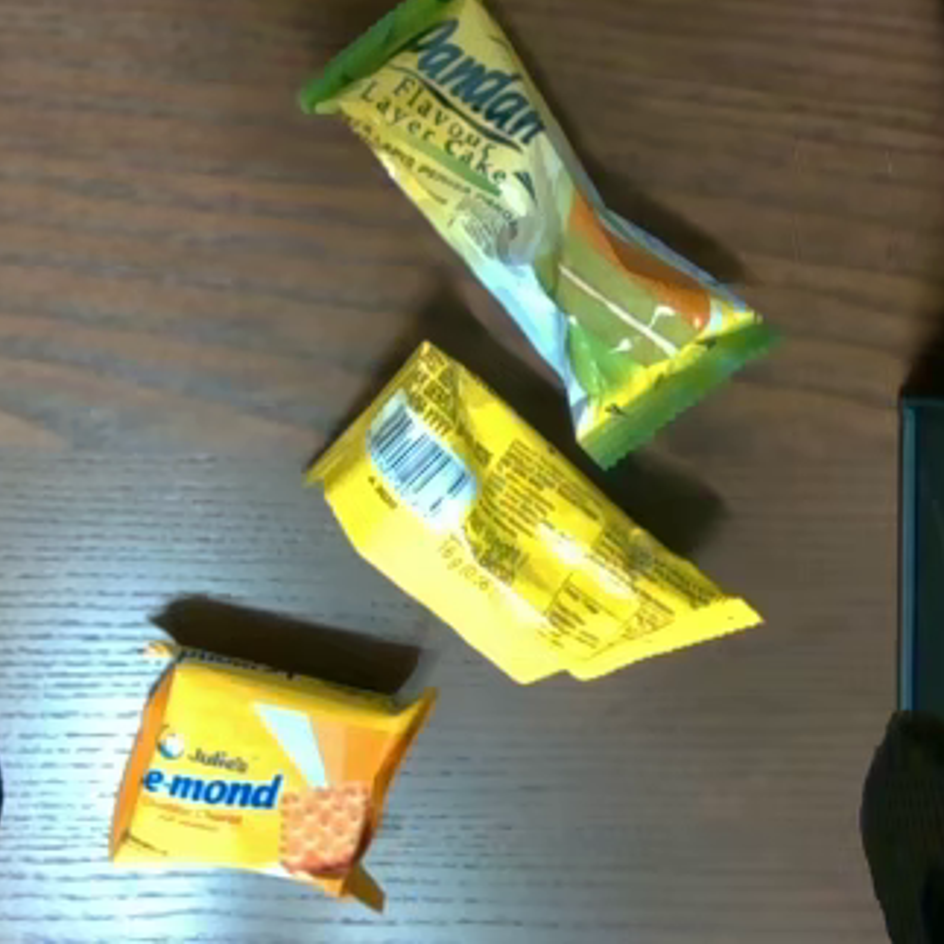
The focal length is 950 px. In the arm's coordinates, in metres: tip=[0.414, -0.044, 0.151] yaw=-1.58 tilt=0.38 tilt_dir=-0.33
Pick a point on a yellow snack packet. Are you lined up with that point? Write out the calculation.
Yellow snack packet: pixel (472, 515)
Going straight down, the gripper lands at: (351, 503)
Error right in the image: about 0.028 m
Error up in the image: about -0.002 m
Image right, in the arm's axes = (cos(yaw), sin(yaw)) = (cos(-1.58), sin(-1.58)) = (-0.009, -1.000)
Image up, in the arm's axes = (-sin(yaw), cos(yaw)) = (1.000, -0.009)
Move = error right * image right + error up * image up = 0.028 * (-0.009, -1.000) + (-0.002) * (1.000, -0.009) = (-0.002, -0.028) m
Target = tip + move = (0.414, -0.044) + (-0.002, -0.028) = (0.412, -0.072) m
Length of the move = sqrt((-0.002)^2 + (-0.028)^2) = 0.028 m
Lined up (within 0.02 m)? 0.028 >= 0.02, so no
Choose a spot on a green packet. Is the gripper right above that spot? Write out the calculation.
Green packet: pixel (635, 325)
Going straight down, the gripper lands at: (351, 503)
Error right in the image: about 0.066 m
Error up in the image: about 0.044 m
Image right, in the arm's axes = (cos(yaw), sin(yaw)) = (cos(-1.58), sin(-1.58)) = (-0.009, -1.000)
Image up, in the arm's axes = (-sin(yaw), cos(yaw)) = (1.000, -0.009)
Move = error right * image right + error up * image up = 0.066 * (-0.009, -1.000) + 0.044 * (1.000, -0.009) = (0.043, -0.066) m
Target = tip + move = (0.414, -0.044) + (0.043, -0.066) = (0.457, -0.110) m
Length of the move = sqrt(0.043^2 + (-0.066)^2) = 0.079 m
Lined up (within 0.02 m)? 0.079 >= 0.02, so no
